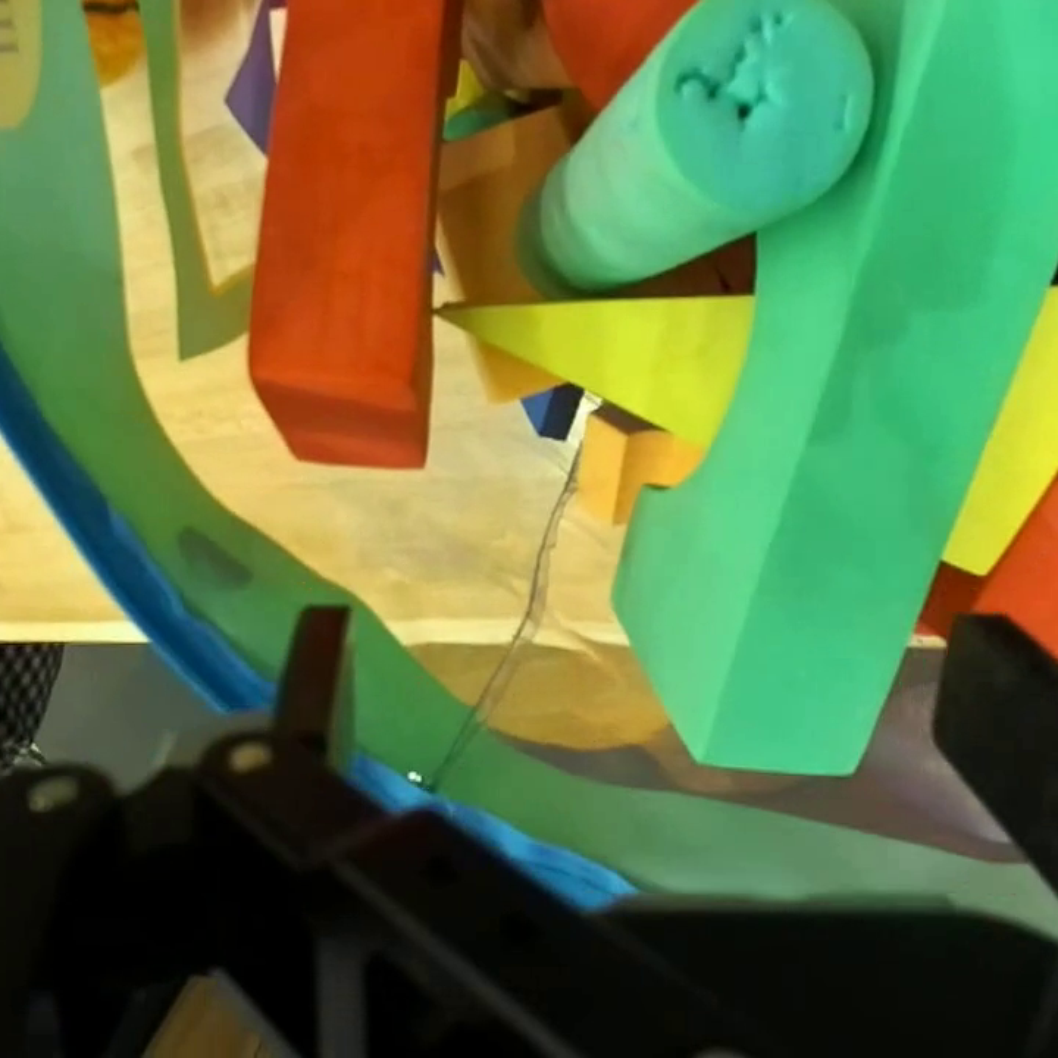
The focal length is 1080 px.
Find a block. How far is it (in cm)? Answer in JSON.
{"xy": [371, 56], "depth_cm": 24.2}
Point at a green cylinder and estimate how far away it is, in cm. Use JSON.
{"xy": [723, 137], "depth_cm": 17.9}
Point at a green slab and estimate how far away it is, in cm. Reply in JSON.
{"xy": [782, 553], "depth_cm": 20.9}
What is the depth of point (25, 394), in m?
0.21
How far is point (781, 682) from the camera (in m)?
0.22
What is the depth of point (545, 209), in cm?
27.2
